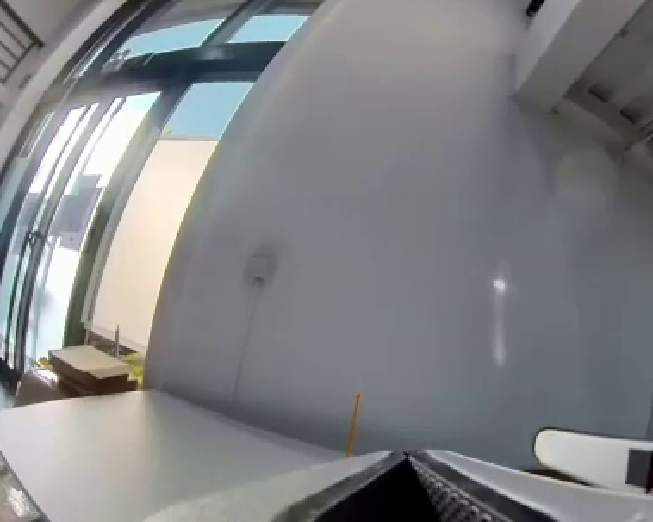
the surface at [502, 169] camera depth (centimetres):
92.1
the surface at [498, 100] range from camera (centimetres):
103.6
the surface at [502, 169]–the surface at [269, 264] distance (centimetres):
97.3
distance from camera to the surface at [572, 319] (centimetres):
70.0
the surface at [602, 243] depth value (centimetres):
77.5
